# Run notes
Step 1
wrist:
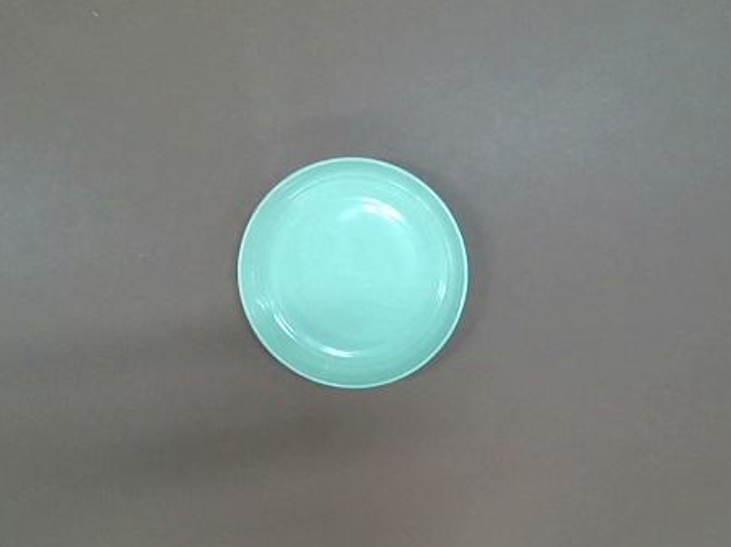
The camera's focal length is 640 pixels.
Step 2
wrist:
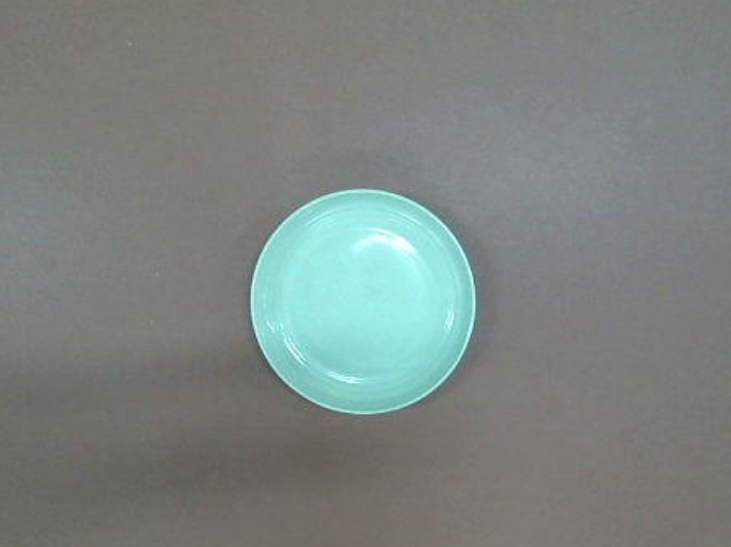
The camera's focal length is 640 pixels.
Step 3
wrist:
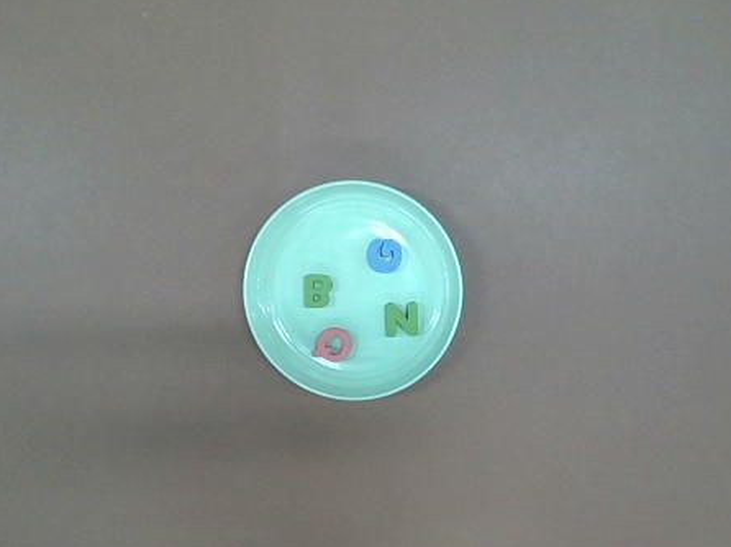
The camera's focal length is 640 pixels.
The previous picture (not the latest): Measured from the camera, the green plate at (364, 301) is 0.58 metres away.
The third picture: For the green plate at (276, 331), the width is 0.20 metres.
